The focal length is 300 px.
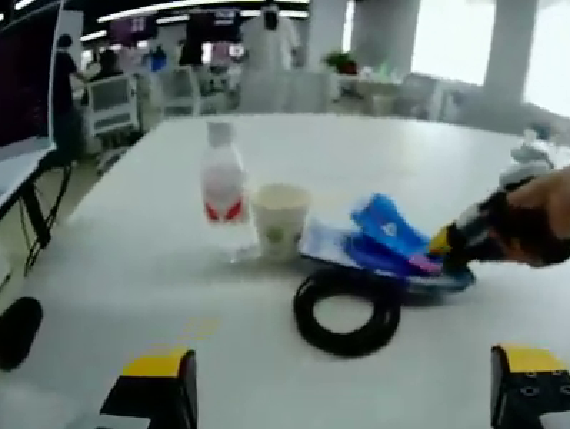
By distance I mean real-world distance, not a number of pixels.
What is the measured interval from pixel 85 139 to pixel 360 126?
10.243 ft

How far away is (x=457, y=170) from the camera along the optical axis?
695mm

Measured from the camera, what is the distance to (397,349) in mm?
262

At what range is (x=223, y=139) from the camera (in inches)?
12.29

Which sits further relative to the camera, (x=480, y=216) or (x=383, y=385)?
(x=480, y=216)

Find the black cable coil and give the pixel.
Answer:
(346,311)

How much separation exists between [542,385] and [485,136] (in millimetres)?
1379

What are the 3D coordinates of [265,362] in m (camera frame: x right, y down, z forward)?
(-0.022, 0.136, 0.258)

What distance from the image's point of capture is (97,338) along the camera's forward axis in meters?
0.267

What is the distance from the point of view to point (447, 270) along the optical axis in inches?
12.73

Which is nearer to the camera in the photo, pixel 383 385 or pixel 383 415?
pixel 383 415

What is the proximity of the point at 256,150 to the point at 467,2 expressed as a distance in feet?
12.483

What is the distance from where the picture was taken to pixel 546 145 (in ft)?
3.849

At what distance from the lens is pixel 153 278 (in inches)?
13.94

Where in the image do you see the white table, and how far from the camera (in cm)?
[320,401], 22.1 cm

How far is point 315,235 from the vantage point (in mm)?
377

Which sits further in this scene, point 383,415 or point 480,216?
point 480,216

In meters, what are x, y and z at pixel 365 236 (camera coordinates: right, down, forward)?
(0.100, 0.028, 0.370)

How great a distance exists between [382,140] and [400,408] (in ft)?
2.630
